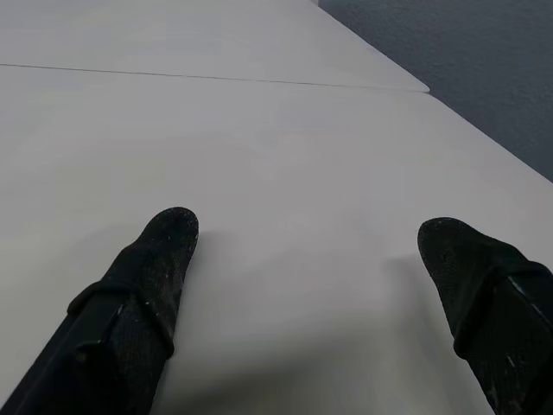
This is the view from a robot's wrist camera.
What's the camera's distance to pixel <235, 375>? I need it in mm.
=> About 83 mm
Tell me the distance from the camera to pixel <158, 313>. I need it in mm.
=> About 69 mm
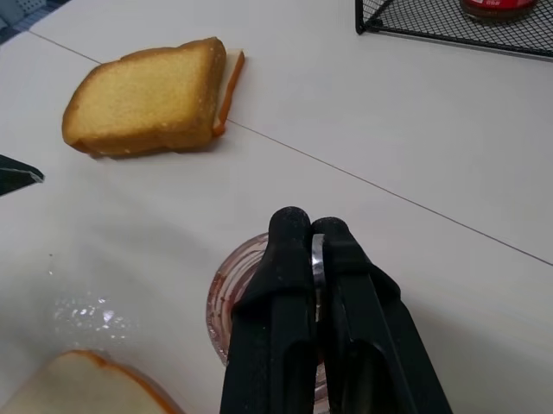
What's the camera's distance to pixel <161, 235>? I need it in mm.
=> About 237 mm
Tell me the distance from the camera to pixel <181, 192>. I need it in mm.
=> About 256 mm
